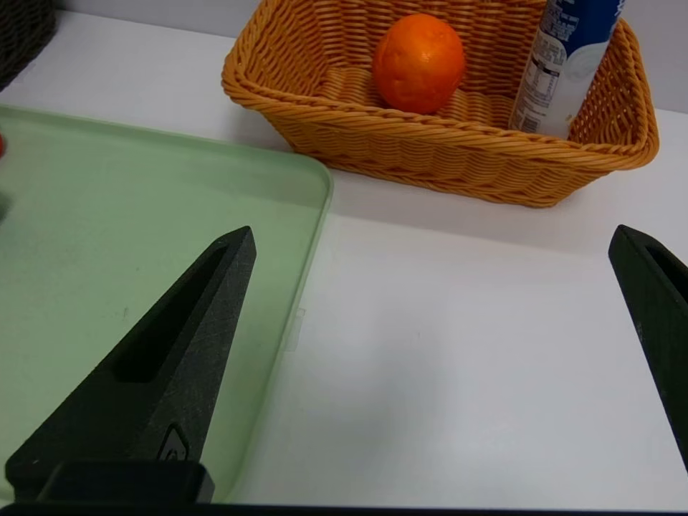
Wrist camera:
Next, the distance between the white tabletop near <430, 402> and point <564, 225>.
The distance is about 183 millimeters.
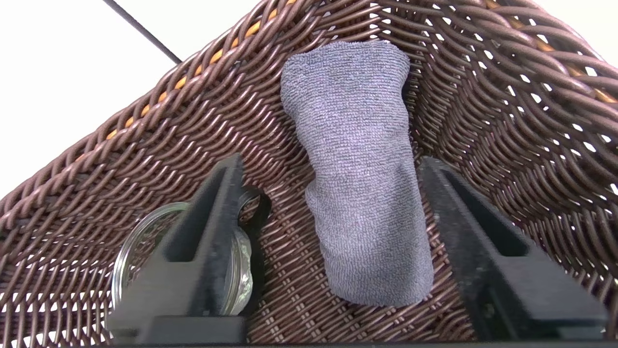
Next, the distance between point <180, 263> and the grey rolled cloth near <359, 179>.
The distance is about 84 millimeters.
